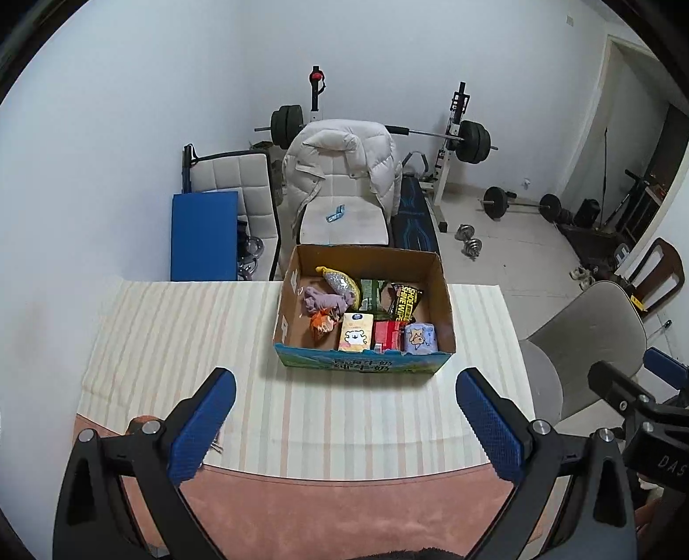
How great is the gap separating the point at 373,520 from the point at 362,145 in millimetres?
1404

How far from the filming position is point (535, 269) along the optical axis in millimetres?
1725

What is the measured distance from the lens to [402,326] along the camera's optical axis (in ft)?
1.862

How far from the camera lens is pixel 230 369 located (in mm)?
526

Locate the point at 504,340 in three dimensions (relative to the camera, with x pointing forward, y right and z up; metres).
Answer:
(0.584, 0.405, -0.149)

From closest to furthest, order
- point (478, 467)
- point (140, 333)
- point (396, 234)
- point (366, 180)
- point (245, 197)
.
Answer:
point (478, 467), point (140, 333), point (245, 197), point (366, 180), point (396, 234)

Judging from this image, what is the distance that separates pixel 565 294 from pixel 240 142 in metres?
2.595

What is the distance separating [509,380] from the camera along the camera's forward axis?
0.517m

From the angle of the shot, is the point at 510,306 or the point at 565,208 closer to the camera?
the point at 510,306

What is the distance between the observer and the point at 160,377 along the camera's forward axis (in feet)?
1.617

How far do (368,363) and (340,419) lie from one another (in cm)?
12.4

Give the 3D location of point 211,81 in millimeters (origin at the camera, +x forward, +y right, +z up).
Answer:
(960, -667, 1005)

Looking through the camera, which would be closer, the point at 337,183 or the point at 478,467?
the point at 478,467

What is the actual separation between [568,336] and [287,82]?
2.167 meters

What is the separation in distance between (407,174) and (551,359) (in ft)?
5.704

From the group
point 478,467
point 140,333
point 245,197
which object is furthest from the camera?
point 245,197

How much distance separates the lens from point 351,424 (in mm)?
466

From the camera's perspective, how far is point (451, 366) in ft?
1.781

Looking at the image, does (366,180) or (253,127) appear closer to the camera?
(366,180)

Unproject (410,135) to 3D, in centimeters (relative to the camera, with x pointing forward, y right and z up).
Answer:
(183.7, 50.9, 112.4)

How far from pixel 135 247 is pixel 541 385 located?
1.549 meters

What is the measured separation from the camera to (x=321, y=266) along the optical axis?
2.107 feet

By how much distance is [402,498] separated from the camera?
1.211 feet
